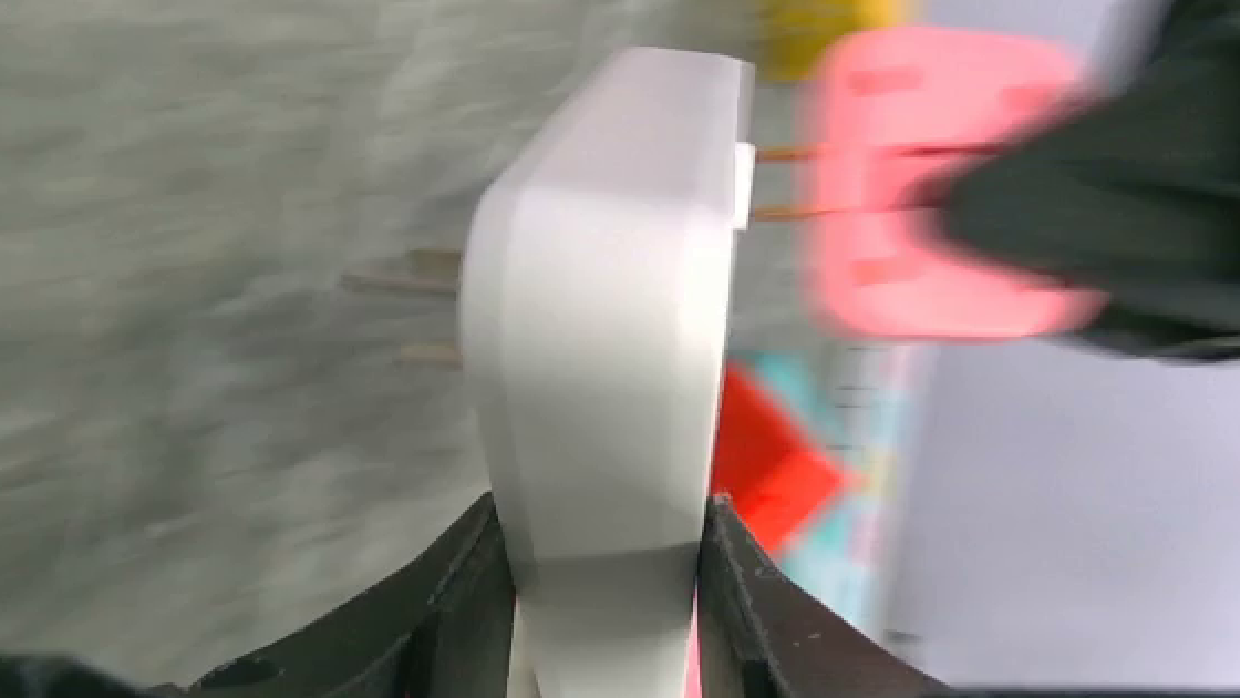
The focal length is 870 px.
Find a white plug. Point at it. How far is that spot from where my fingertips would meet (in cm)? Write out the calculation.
Where the fingertips would meet: at (611, 516), depth ≈ 14.9 cm
White plug: at (596, 264), depth ≈ 9.9 cm
Forward = object depth − fingertip depth = 9.9 − 14.9 = -5.0 cm
Right of the fingertips ≈ 0.0 cm
Down from the fingertips ≈ -3.5 cm
Total distance = √(forward² + right² + down²) = √((-5.0)² + 0.0² + (-3.5)²) = 6.1 cm
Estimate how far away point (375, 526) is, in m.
0.26
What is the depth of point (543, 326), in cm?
10.0
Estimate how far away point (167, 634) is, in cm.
21.1
